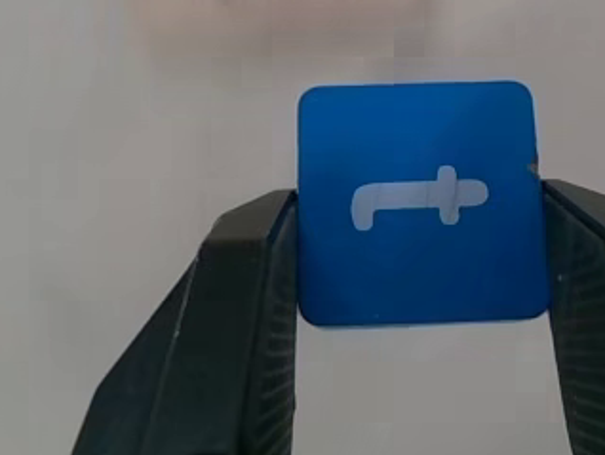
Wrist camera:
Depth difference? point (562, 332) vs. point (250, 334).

Approximately 22 mm

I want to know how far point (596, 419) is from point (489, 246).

Approximately 24 mm

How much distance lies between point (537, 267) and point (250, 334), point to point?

Approximately 41 mm

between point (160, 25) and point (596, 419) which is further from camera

Point (160, 25)

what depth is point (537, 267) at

Approximately 92 mm

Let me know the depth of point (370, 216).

Approximately 95 mm

